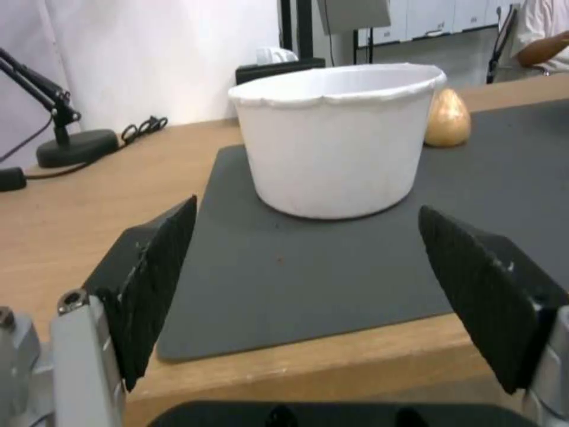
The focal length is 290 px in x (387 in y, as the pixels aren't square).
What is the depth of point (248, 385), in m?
0.172
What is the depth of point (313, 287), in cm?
22.7
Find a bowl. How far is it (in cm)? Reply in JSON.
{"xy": [337, 142], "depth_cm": 25.6}
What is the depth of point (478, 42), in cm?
291.2
